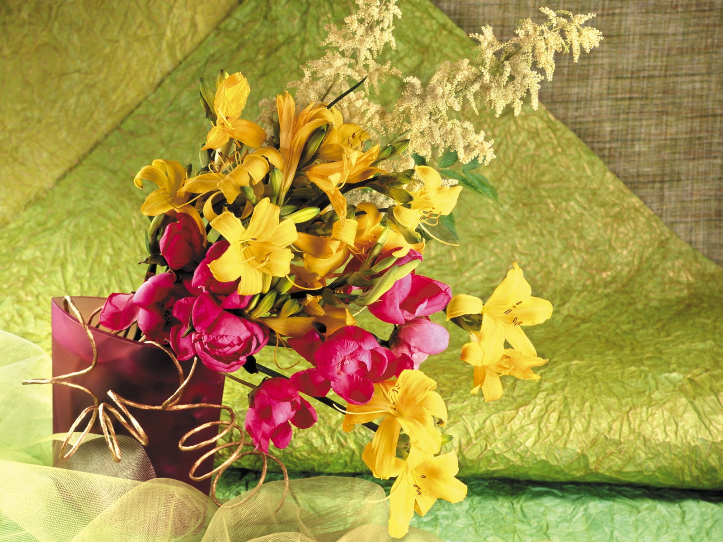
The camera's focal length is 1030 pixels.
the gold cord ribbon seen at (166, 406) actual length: 315 mm
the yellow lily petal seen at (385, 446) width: 26 mm
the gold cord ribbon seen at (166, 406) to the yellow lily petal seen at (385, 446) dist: 261 mm
